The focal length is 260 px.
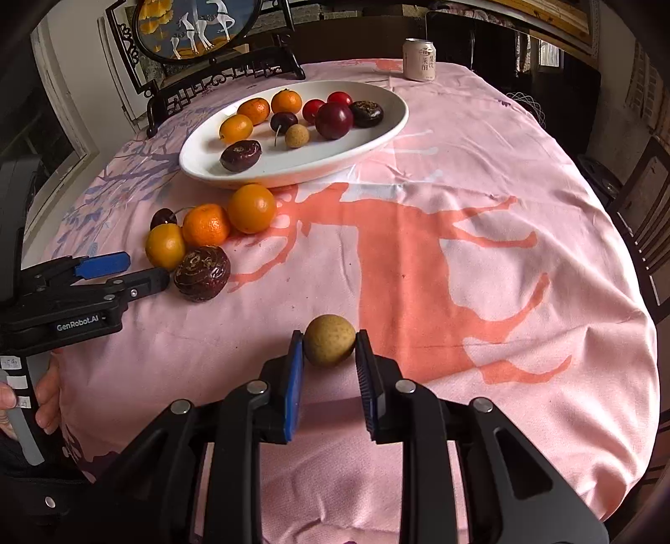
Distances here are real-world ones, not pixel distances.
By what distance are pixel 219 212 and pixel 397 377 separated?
0.538ft

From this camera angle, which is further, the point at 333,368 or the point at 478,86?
the point at 478,86

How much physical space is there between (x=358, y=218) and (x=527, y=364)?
14.6cm

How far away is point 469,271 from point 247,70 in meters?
0.644

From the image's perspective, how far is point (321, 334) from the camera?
11.1 centimetres

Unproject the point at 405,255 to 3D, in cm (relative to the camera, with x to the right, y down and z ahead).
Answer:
(4.7, -1.2, 15.9)

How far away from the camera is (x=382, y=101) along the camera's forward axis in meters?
0.257

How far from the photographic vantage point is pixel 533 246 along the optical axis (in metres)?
0.141

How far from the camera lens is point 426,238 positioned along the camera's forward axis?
0.537ft

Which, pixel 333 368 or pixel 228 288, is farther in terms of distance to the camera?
pixel 228 288

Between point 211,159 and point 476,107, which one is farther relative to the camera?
point 476,107

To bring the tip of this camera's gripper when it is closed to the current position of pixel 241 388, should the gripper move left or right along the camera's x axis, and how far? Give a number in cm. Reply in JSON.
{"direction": "left", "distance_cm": 3.1}

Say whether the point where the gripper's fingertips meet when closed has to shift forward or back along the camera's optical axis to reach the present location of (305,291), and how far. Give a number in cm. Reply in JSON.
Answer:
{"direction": "forward", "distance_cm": 2.6}

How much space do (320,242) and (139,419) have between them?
17.8cm

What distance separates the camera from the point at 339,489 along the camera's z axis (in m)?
0.084

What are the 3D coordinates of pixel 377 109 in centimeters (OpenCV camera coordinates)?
(5.0, -17.9, 23.9)

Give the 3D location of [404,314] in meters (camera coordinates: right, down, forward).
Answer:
(0.040, 0.023, 0.138)

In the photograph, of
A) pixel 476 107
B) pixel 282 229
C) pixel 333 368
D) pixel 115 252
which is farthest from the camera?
pixel 476 107

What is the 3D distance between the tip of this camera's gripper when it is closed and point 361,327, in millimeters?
19

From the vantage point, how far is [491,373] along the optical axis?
0.097 meters

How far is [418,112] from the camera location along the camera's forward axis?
0.904 ft

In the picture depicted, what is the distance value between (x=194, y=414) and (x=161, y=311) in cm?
12.7

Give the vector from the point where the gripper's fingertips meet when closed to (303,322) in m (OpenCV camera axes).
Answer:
(-0.017, -0.008, 0.015)

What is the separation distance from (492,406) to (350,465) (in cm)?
7.0

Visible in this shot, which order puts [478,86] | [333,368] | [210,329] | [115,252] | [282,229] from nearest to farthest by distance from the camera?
[333,368] → [210,329] → [282,229] → [115,252] → [478,86]

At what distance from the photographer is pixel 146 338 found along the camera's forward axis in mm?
147

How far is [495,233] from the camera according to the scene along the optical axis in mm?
157
